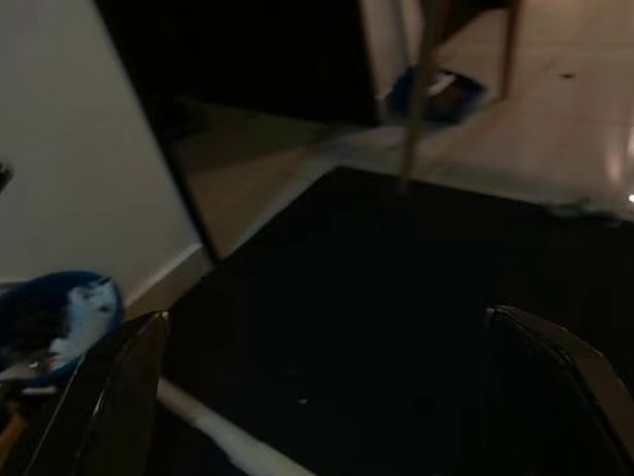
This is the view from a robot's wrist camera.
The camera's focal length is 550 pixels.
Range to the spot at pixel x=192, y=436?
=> Its depth is about 107.8 cm.
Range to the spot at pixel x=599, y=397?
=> Its depth is about 7.9 cm.
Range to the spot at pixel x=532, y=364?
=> Its depth is about 9.2 cm.
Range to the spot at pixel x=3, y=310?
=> Its depth is about 103.6 cm.
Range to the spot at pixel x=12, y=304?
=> Its depth is about 105.0 cm.
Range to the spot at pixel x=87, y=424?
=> Its depth is about 7.3 cm.
